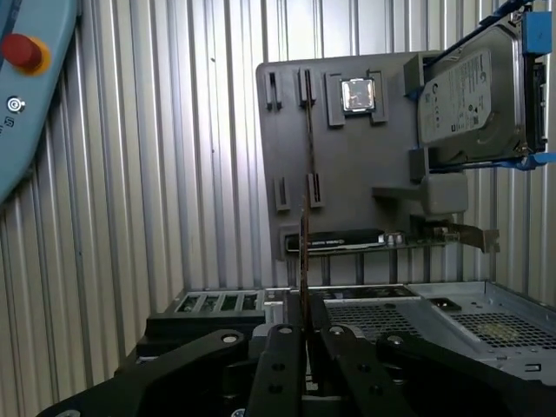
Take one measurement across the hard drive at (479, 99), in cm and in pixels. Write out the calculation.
Physical size ≈ 9.8 cm
Opposite edges: (473, 38), (487, 161)
Size in pixels = √((487 − 473)² + (161 − 38)²) = 124 px
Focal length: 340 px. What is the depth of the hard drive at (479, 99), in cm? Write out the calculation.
Depth = focal length × physical size ÷ size in pixels = 340 × 9.8 ÷ 124 = 26.9 cm
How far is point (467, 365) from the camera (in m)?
0.09
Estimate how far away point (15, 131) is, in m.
0.34
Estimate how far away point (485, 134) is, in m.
0.27
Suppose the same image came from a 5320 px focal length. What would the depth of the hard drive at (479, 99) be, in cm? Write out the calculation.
Depth = focal length × physical size ÷ size in pixels = 5320 × 9.8 ÷ 124 = 420.5 cm
